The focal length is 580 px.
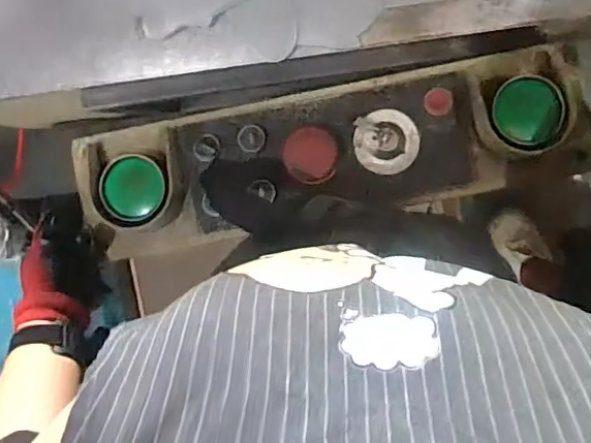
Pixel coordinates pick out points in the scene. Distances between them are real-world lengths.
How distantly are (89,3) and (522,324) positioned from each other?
0.473 metres

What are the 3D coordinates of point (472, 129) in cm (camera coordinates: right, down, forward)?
(18.7, -9.7, 60.7)

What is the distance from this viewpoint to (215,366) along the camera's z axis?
274 mm

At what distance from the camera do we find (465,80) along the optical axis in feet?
1.987

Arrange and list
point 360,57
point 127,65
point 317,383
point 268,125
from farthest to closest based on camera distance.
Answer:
point 360,57
point 268,125
point 127,65
point 317,383

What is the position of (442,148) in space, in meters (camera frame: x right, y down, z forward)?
(0.159, -0.079, 0.622)

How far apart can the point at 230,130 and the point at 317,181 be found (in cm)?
11.7

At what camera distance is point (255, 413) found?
0.257 m

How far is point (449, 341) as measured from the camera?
0.900 feet

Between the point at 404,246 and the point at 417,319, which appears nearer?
the point at 417,319

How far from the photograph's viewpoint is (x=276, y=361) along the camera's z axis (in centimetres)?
27.5

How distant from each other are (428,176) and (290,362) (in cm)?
40.8

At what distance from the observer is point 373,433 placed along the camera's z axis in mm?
248

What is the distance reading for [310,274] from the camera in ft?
1.058

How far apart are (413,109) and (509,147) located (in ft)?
0.356

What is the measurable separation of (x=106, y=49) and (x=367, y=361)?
16.50 inches

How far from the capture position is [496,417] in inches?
9.75

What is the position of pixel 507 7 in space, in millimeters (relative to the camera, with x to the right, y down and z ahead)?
(192, -194, 520)

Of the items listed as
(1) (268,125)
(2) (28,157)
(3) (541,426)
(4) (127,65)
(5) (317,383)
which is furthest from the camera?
(2) (28,157)

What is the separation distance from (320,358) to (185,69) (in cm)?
36.2

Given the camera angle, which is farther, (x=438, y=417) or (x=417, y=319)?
(x=417, y=319)

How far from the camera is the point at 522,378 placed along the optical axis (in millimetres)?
259

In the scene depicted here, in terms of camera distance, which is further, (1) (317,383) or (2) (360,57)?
(2) (360,57)
